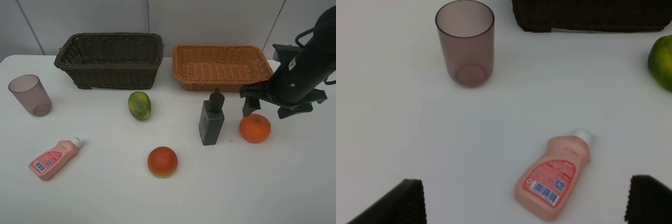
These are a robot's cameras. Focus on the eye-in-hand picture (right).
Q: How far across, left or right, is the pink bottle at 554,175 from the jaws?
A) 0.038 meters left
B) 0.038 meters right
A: B)
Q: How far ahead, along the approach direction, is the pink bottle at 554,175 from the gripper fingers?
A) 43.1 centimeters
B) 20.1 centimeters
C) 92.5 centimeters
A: B)
